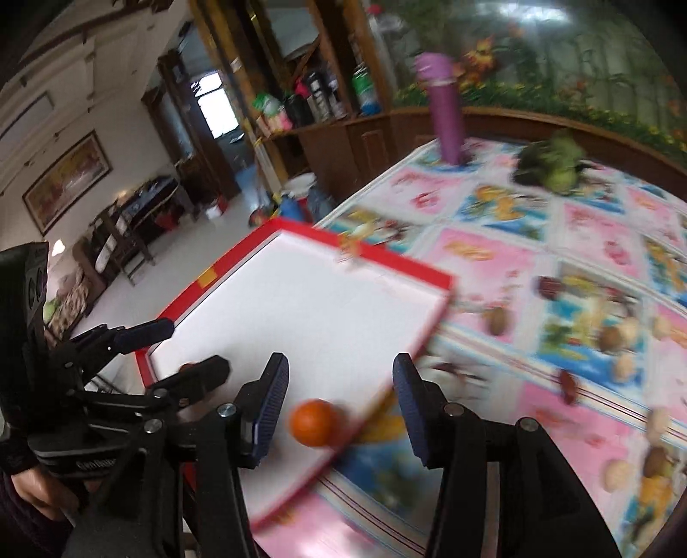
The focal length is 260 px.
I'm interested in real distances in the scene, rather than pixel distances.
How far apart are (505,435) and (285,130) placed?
1.94 meters

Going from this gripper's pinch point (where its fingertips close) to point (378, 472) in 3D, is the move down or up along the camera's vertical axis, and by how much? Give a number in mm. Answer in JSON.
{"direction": "down", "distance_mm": 83}

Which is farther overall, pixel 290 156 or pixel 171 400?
pixel 290 156

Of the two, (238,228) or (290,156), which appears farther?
(238,228)

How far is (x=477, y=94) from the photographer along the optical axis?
2.838 ft

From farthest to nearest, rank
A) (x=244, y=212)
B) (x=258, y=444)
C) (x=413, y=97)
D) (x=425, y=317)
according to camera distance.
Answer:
(x=244, y=212), (x=413, y=97), (x=425, y=317), (x=258, y=444)

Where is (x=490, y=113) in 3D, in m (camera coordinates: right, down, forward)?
(0.670, -0.792, 0.845)

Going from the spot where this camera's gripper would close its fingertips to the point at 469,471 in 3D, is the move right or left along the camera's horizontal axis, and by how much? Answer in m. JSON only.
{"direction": "right", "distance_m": 0.031}

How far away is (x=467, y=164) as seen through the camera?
423 millimetres

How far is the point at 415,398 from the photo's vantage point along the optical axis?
84 millimetres

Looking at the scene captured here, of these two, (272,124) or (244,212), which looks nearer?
(272,124)

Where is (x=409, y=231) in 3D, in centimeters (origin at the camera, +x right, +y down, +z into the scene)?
(8.6, -7.2, 31.6)

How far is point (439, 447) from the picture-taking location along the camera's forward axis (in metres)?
0.07

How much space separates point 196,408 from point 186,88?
12.859ft

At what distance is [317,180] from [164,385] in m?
1.82

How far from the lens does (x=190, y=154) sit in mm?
3207

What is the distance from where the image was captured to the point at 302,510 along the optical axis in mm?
132

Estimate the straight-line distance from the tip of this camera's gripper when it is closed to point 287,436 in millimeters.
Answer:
92

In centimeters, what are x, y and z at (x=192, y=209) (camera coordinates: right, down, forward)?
(-210.2, -114.1, 320.2)

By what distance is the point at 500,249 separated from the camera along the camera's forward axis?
0.25m

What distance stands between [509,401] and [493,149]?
532 mm

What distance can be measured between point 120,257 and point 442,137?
144.27 inches

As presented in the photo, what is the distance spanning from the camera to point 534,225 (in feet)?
0.85

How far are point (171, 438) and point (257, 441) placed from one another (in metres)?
0.03

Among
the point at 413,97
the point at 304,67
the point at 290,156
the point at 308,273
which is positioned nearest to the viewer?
the point at 308,273

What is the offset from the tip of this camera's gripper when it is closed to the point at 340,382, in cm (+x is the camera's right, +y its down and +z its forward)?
(-0.1, 3.4, 6.5)

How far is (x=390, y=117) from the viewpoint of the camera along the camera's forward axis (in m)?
1.21
